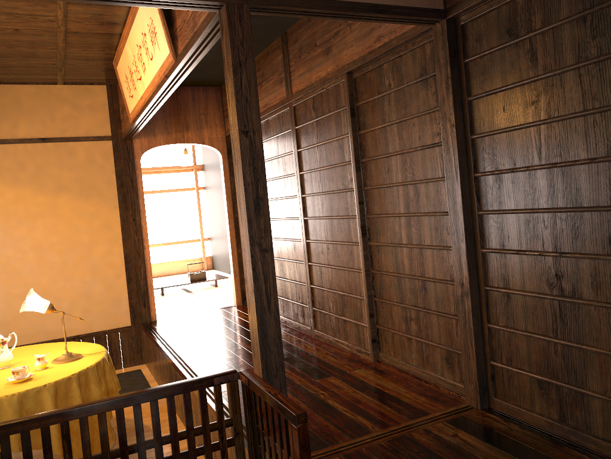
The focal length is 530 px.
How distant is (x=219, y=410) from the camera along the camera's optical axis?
6.92 ft

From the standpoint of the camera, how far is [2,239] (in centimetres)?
522

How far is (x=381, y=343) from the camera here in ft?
12.0

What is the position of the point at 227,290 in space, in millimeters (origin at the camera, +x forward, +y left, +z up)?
(7520, 1116, -1087)

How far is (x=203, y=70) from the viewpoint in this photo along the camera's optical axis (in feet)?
17.8

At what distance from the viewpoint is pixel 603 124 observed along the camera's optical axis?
2.05m

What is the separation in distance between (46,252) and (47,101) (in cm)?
154

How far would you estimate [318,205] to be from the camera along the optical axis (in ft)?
13.9

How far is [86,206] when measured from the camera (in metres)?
5.55

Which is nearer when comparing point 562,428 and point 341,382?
point 562,428

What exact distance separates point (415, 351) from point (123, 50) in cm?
325

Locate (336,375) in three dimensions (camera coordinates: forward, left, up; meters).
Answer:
(3.47, -0.21, -1.05)

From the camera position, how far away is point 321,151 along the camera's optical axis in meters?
4.10

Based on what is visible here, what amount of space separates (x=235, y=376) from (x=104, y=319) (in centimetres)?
397

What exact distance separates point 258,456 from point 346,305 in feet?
6.56

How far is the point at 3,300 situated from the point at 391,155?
4180 millimetres

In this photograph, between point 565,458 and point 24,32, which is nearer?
point 565,458

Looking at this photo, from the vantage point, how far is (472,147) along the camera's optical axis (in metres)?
2.68

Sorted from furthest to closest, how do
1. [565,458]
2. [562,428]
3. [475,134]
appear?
[475,134]
[562,428]
[565,458]

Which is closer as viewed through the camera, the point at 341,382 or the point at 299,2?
the point at 299,2

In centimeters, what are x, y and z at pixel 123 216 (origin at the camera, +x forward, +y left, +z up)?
(570, 196, -2)

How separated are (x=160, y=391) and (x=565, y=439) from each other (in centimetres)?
175

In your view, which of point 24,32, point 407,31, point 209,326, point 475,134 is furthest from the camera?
point 209,326
